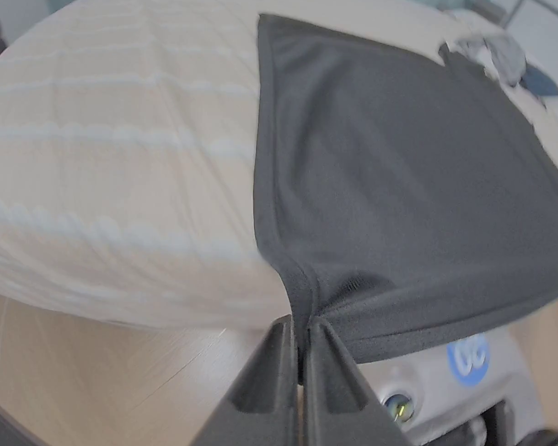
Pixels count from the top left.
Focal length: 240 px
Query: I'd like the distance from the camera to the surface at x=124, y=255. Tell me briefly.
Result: Looks like 5.8 inches.
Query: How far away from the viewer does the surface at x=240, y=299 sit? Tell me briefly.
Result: The surface at x=240, y=299 sits about 7.7 inches away.
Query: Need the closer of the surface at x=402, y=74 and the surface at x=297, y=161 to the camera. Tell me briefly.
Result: I'd say the surface at x=297, y=161.
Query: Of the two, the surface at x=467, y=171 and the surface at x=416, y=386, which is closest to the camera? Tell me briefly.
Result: the surface at x=467, y=171
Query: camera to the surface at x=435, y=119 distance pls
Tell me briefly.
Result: 9.1 inches.
